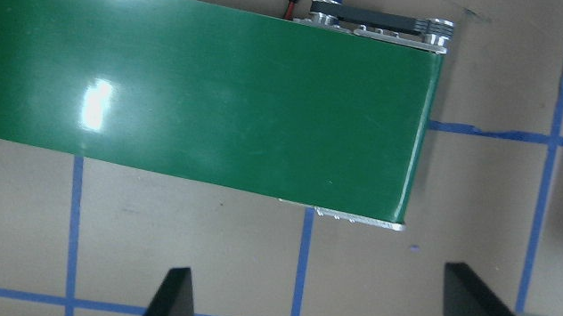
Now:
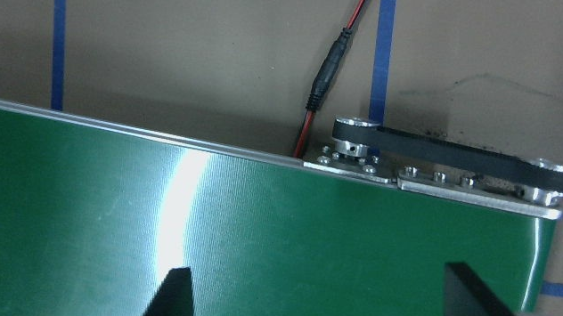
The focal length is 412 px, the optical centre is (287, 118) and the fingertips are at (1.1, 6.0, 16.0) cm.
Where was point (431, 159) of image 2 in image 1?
[374, 21]
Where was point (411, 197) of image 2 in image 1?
[361, 40]
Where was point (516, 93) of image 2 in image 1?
out of view
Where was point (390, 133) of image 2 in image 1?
[349, 6]
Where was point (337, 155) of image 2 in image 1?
[314, 21]
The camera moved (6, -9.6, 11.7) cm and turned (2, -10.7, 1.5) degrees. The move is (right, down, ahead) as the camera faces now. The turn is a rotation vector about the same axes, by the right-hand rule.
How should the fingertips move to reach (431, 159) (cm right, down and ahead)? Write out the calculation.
In image 1: (374, 21)
Lens distortion: small
Corrected for the turn = (374, 21) rotated by (-2, 10.7, -1.5) degrees = (455, 27)
Disparity in y = 27 - 159 = -132 px
Pixels from centre = 27 - 118 = -91 px
Depth = (focal length × move down - pixels from centre × move ahead) / disparity = (412 × (-9.6) - (-91) × 11.7) / (-132) = (-3955.2 - (-1064.7)) / (-132) = -2890.5 / (-132) = 21.9 cm
Right of the camera = (x - centre x) × depth / focal length = (431 - 287) × 21.9 / 412 = 7.7 cm
Down from the camera = (y - centre y) × depth / focal length = (159 - 118) × 21.9 / 412 = 2.2 cm
From the fingertips = (right, down, depth) - fingertips = (7.7, 2.2, 21.9) - (1.1, 6.0, 16.0) = (6.6, -3.8, 5.9) cm
Is that point where the fingertips would close? no
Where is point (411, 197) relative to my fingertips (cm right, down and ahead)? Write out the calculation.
In image 1: (361, 40)
Lens distortion: small
Corrected for the turn = (361, 40) rotated by (-2, 10.7, -1.5) degrees = (441, 48)
Disparity in y = 48 - 197 = -149 px
Pixels from centre = 48 - 118 = -70 px
Depth = (focal length × move down - pixels from centre × move ahead) / disparity = (412 × (-9.6) - (-70) × 11.7) / (-149) = (-3955.2 - (-819)) / (-149) = -3136.2 / (-149) = 21.0 cm
Right of the camera = (x - centre x) × depth / focal length = (411 - 287) × 21.0 / 412 = 6.3 cm
Down from the camera = (y - centre y) × depth / focal length = (197 - 118) × 21.0 / 412 = 4.0 cm
From the fingertips = (right, down, depth) - fingertips = (6.3, 4.0, 21.0) - (1.1, 6.0, 16.0) = (5.2, -2.0, 5.0) cm
Is that point where the fingertips would close? no
